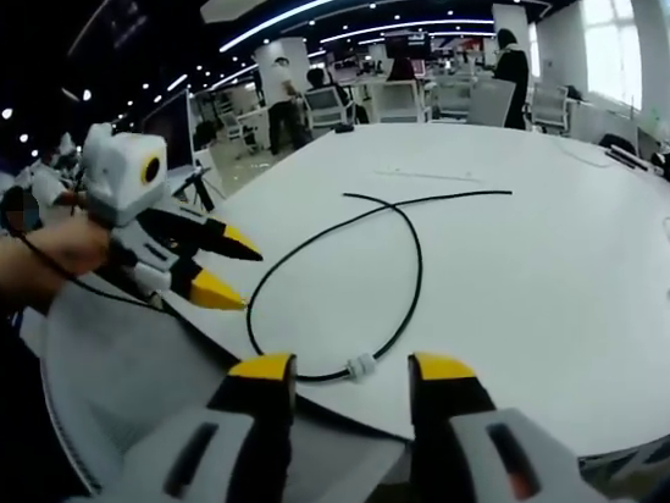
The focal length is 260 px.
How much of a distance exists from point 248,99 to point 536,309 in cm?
632.3

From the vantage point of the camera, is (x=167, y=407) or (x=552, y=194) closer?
(x=167, y=407)

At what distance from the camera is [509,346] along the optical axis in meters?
0.238

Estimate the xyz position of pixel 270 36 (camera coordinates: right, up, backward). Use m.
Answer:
(-1.617, 4.872, -4.203)

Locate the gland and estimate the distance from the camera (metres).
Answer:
(359, 364), 0.275 metres

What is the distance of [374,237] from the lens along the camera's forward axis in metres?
0.461

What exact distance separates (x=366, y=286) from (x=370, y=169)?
44.4 cm

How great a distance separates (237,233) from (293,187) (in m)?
0.524

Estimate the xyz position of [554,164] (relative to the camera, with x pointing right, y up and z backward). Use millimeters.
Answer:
(667, 266, -538)

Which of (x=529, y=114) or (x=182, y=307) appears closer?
(x=182, y=307)

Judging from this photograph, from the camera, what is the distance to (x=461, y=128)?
90.2cm

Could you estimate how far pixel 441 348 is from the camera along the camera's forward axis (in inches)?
10.63

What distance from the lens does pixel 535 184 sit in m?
0.476

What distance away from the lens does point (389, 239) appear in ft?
1.463

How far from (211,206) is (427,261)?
2.622 feet

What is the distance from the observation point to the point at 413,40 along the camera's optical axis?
226.9 cm

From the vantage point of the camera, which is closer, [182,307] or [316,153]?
[182,307]

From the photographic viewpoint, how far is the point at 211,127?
4789 mm
